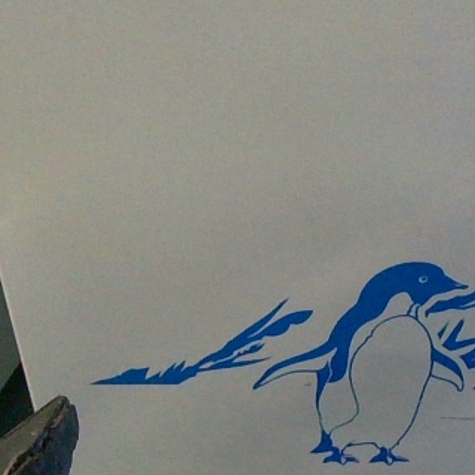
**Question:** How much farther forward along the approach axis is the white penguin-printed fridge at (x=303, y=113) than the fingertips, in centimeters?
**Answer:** About 16.0 centimeters along the axis.

